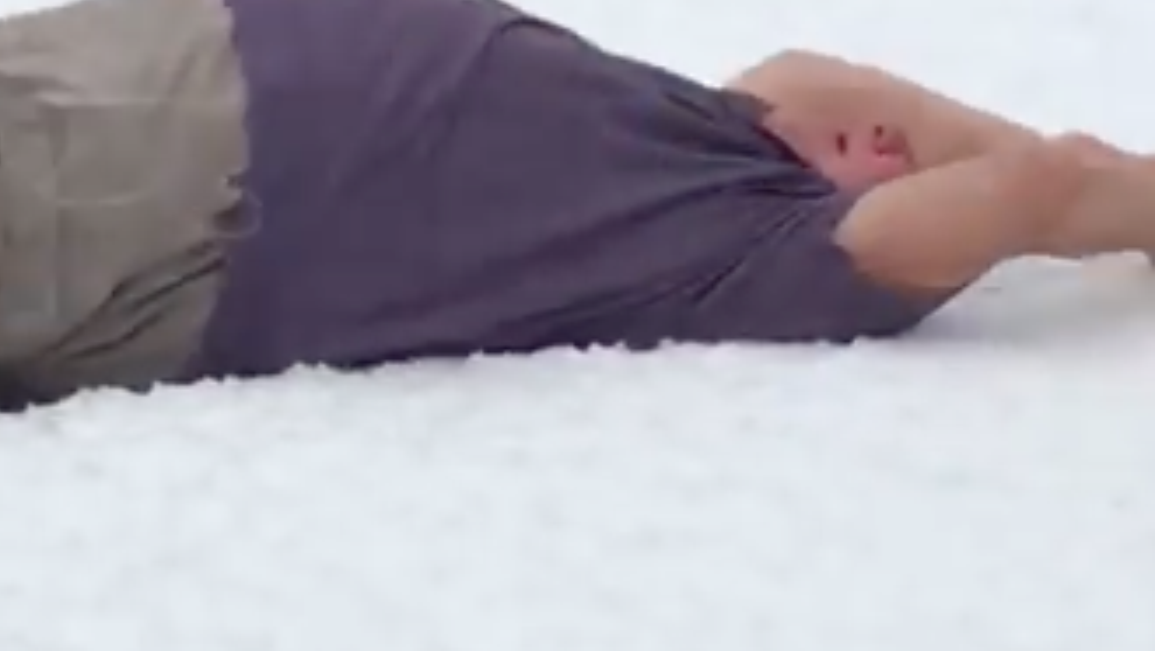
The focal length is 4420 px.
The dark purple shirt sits three hundred sixty-seven centimetres from the camera.
